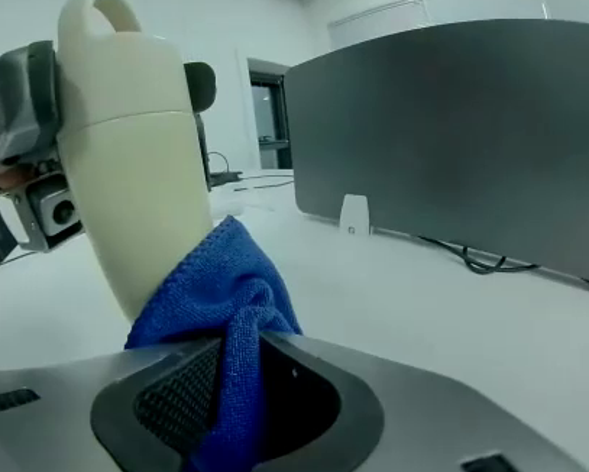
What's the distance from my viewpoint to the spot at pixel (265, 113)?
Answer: about 2410 mm
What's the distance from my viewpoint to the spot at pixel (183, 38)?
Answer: about 1153 mm
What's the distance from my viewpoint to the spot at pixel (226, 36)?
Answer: about 1416 mm
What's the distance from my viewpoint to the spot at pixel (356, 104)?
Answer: about 263 mm
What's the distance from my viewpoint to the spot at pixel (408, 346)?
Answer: about 154 mm
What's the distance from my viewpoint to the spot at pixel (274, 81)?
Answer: about 2269 mm
